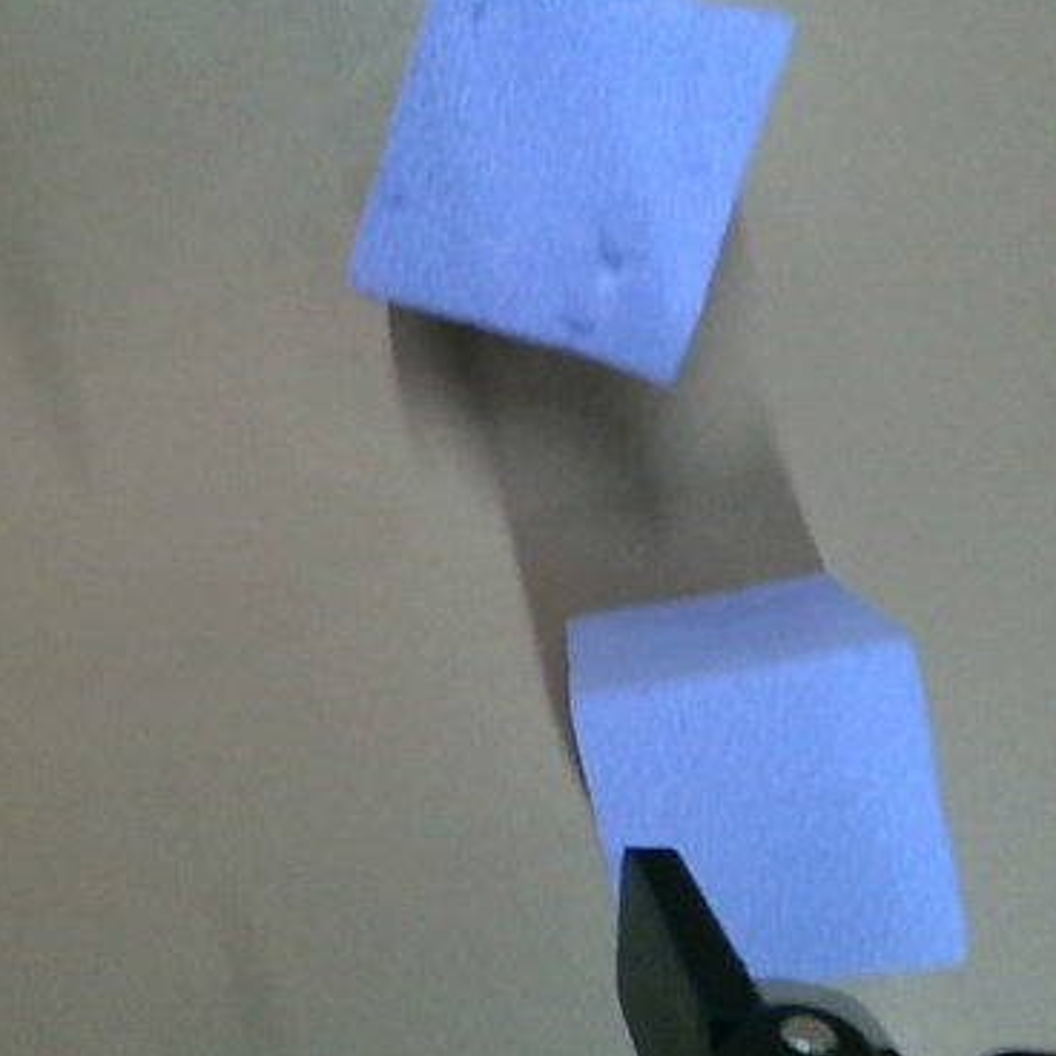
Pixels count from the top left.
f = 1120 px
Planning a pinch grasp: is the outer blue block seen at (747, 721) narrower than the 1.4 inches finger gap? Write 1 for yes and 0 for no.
0
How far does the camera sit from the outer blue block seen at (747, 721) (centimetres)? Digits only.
19.2
